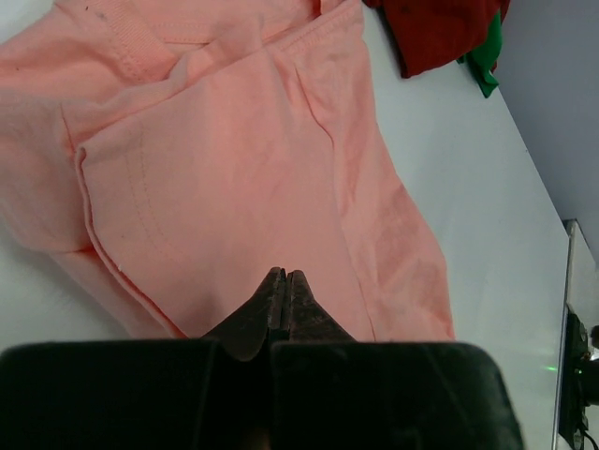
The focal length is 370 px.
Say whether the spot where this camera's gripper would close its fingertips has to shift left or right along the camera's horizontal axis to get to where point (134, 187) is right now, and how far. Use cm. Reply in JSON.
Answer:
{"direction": "left", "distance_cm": 5.8}

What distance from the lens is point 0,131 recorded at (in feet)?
0.374

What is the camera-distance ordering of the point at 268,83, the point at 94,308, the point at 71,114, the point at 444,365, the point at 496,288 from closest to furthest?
the point at 444,365
the point at 71,114
the point at 94,308
the point at 268,83
the point at 496,288

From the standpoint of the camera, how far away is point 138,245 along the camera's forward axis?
143mm

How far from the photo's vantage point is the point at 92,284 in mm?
137

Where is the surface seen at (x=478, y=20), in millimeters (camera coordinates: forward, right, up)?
(330, 161, 191)

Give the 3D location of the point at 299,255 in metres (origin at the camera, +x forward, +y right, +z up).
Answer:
(0.212, -0.002, -0.014)

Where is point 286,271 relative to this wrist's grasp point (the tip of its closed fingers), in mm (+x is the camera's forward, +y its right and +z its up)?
(51, -2, -6)

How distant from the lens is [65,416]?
30 mm

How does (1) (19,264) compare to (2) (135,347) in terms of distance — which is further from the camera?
(1) (19,264)

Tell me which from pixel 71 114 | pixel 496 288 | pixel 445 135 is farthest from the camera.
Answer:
pixel 496 288

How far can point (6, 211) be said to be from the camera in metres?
0.120

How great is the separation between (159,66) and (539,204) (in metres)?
0.605

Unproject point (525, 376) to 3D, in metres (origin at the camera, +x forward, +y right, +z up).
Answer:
(0.446, 0.275, -0.180)

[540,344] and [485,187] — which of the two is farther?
[540,344]

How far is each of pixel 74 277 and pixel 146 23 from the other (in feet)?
0.397

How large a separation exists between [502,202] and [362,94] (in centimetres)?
29.8

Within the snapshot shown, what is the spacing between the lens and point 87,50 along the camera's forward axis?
15.1 cm

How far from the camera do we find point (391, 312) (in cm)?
25.9

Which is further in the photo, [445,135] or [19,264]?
[445,135]

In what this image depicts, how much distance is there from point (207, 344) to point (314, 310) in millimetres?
58

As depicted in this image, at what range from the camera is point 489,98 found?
0.495 meters

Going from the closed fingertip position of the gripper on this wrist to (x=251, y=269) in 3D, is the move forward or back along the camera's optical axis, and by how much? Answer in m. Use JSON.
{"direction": "forward", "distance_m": 0.038}

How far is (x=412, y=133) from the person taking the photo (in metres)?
0.341

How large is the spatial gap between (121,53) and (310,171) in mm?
114

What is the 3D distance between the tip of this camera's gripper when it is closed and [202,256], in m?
0.044

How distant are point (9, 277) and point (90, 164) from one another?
5.7 cm
